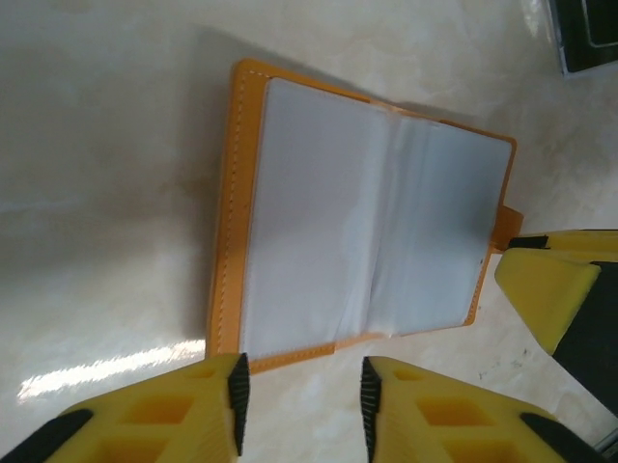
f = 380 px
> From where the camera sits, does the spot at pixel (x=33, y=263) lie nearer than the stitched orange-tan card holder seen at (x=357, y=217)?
Yes.
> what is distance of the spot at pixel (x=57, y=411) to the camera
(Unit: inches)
It's about 4.7 in away.
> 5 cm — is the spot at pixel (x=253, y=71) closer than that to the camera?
No.
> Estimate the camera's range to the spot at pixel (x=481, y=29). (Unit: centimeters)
17.6 cm or so.
